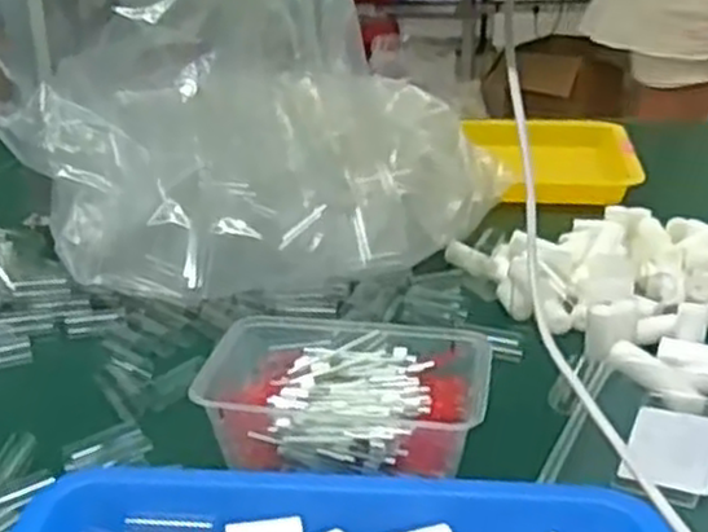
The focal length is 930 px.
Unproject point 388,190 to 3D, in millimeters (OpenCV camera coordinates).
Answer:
(28, -62, 770)

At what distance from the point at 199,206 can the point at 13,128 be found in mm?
159

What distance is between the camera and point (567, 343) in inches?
28.44

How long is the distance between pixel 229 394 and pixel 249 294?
0.584ft

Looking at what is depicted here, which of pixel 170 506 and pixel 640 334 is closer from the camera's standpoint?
pixel 170 506

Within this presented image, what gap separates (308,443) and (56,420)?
0.607 ft

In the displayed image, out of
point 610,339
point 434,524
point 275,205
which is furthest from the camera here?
point 275,205

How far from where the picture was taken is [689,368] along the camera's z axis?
0.652 meters

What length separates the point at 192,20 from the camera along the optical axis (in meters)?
0.835

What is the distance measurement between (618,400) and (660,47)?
166.8cm

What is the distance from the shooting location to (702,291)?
0.740 metres

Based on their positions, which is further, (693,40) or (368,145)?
(693,40)

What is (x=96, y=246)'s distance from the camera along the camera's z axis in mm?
735

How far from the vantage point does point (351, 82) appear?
82.0 centimetres

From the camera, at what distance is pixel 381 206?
2.521ft

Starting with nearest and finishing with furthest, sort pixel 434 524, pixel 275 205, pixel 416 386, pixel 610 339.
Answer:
pixel 434 524
pixel 416 386
pixel 610 339
pixel 275 205

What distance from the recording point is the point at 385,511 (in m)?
0.502

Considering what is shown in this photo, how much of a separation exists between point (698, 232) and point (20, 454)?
23.44 inches

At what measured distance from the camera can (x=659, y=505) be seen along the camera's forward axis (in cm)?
49.1

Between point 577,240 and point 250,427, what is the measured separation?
392 millimetres

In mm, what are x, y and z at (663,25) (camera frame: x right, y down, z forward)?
(689, -539, 2119)

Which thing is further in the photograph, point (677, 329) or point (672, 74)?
point (672, 74)

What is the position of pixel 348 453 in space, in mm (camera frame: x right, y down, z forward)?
(-3, 108, 539)
